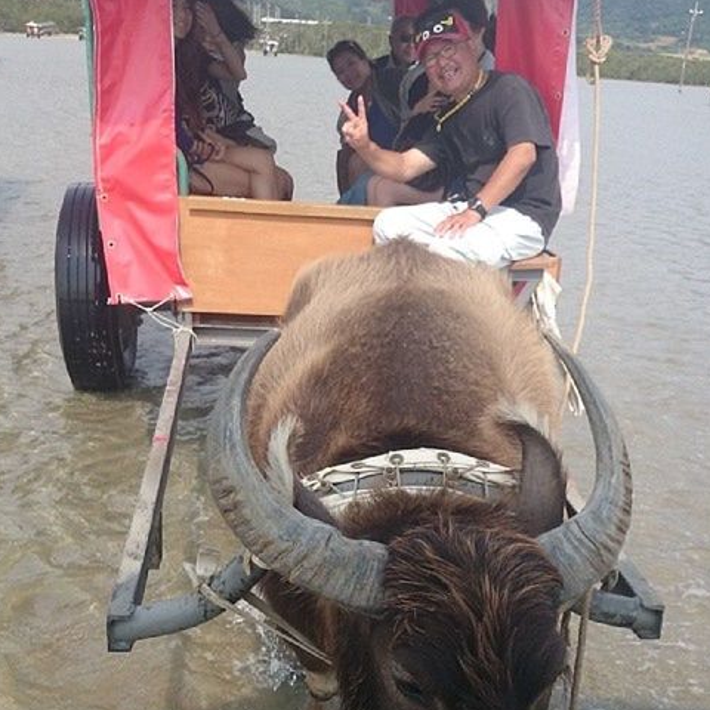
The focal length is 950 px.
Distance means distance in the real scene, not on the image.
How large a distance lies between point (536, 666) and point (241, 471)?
0.84 m

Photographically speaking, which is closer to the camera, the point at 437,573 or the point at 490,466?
the point at 437,573

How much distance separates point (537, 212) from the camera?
5063mm

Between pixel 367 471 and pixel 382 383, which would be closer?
pixel 367 471

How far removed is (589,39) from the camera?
16.7ft

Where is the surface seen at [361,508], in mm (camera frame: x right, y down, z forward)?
(18, 416, 2590)

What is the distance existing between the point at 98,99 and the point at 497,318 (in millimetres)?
2348

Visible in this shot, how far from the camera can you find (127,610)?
2.67 metres

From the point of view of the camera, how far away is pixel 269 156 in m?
6.34

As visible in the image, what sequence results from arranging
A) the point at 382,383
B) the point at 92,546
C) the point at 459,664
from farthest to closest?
the point at 92,546 → the point at 382,383 → the point at 459,664

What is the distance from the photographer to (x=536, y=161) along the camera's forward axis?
5066 mm

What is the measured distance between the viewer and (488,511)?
2.53m

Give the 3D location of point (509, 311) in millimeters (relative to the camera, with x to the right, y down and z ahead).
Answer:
(681, -192, 4179)

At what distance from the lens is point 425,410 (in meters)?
3.10

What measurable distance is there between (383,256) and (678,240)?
36.5ft

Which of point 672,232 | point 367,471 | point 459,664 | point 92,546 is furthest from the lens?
point 672,232

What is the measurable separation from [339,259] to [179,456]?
195cm

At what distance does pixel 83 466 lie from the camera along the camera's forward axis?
5.53 metres

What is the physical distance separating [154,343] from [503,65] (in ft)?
12.1

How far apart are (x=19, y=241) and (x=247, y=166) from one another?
565cm

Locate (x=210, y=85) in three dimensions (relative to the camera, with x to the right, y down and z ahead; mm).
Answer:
(-971, -1822, 6507)

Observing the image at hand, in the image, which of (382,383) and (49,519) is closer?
(382,383)

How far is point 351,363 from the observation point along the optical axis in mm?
3330
